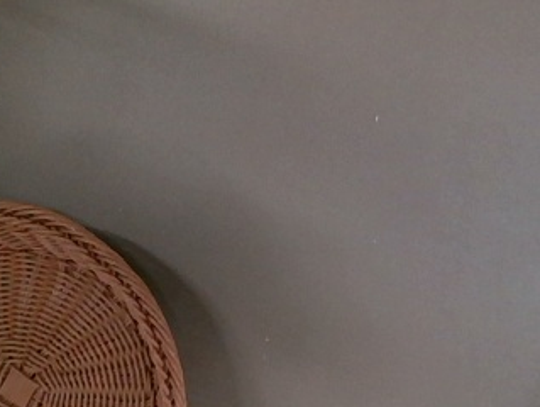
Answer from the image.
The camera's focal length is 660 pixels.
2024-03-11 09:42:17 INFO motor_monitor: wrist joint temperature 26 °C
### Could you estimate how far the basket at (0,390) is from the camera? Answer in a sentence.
Seen from the camera, the basket at (0,390) lies at a depth of 518 millimeters.

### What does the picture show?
Part of a brown wicker basket sits at the lower left on a plain grey surface.

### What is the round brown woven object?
It is a wicker basket.

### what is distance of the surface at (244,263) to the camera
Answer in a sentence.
The surface at (244,263) sits 500 millimeters from the camera.

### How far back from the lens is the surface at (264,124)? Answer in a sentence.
The distance between the camera and the surface at (264,124) comes out to 501 millimeters.

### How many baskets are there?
Just one.

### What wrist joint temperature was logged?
26 °C

